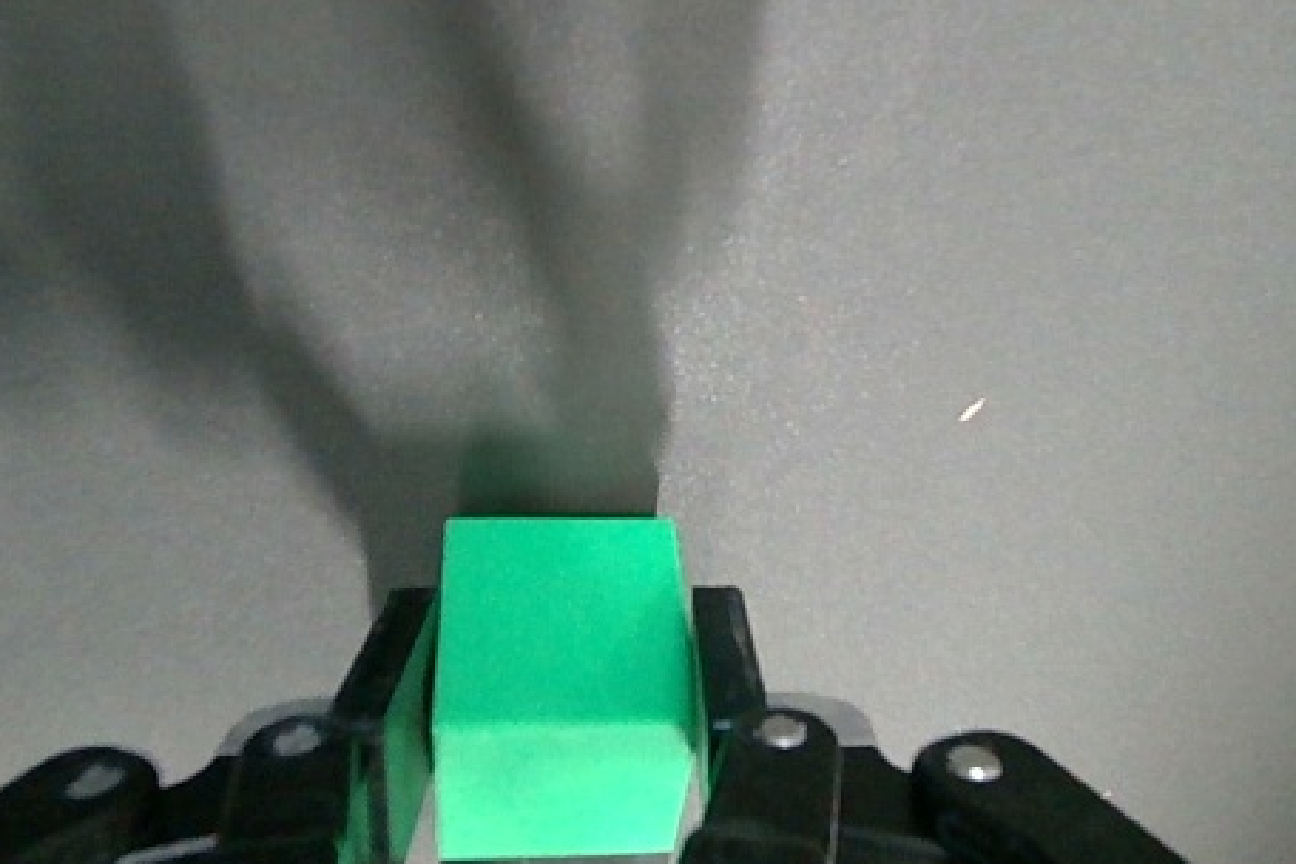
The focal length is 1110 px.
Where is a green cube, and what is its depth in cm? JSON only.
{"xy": [567, 669], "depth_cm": 13.9}
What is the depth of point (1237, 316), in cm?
17.1
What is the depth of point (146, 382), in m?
0.144
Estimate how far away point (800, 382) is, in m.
0.163
